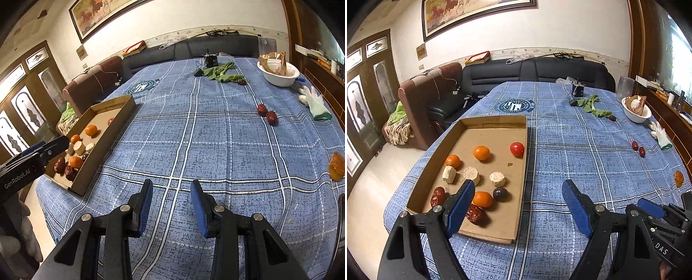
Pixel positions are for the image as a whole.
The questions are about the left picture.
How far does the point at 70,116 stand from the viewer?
6.094ft

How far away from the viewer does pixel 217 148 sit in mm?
199

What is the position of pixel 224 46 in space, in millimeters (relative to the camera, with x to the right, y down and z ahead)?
(519, -982, 902)

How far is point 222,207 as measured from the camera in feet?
0.252

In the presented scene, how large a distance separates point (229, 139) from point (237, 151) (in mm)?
27

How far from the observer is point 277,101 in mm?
224

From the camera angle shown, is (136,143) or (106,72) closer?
(136,143)

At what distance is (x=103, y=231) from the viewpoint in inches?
2.45

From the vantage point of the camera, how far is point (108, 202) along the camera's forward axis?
0.179 metres

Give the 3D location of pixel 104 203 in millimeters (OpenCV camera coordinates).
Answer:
(-105, 87, 182)

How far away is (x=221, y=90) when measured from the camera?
308 mm

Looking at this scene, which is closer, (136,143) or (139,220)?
(139,220)

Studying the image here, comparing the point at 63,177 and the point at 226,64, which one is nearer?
the point at 63,177

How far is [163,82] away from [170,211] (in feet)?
1.458

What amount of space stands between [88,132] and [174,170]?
0.265 meters

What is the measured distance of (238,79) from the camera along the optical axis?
324mm

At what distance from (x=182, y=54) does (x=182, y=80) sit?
3.367 ft
